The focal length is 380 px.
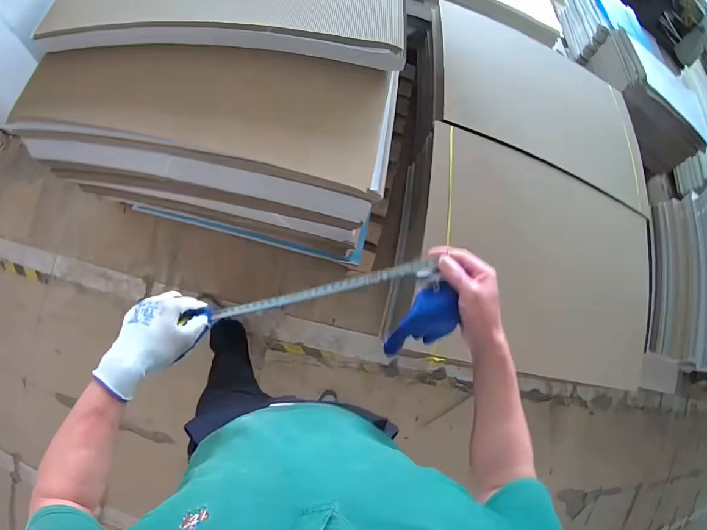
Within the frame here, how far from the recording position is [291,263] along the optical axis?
4.496 ft

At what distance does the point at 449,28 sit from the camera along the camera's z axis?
1127mm

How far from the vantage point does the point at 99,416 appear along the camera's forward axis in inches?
12.15

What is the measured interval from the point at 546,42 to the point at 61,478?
2.026 m

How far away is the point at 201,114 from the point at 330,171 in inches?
10.79

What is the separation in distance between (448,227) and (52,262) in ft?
4.775

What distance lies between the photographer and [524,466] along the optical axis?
38.6 centimetres

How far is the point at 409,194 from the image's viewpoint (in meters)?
1.357

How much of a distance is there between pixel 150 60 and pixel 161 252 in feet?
2.725

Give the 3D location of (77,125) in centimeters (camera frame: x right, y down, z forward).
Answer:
(-57.3, -31.7, 61.1)

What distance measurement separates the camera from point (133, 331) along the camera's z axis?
366 millimetres

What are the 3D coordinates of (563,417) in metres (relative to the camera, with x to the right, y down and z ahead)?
(1.039, 0.677, 1.477)

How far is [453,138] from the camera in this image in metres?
1.037

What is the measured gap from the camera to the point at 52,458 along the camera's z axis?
263 millimetres

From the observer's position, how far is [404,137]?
1.459 meters

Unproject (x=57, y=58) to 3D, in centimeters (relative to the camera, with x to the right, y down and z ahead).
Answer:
(-67.7, -53.0, 60.5)
